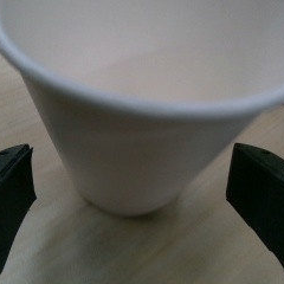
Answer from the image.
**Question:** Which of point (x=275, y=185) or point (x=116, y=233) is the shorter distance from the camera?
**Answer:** point (x=275, y=185)

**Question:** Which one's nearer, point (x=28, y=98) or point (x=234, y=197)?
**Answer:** point (x=234, y=197)

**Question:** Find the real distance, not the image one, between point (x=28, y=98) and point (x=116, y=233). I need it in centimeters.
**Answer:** 11

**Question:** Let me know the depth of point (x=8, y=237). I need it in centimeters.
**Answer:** 7

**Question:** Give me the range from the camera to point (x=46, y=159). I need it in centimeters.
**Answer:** 14

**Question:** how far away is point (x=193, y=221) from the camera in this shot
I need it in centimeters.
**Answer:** 13

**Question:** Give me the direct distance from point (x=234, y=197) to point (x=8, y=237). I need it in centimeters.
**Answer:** 8

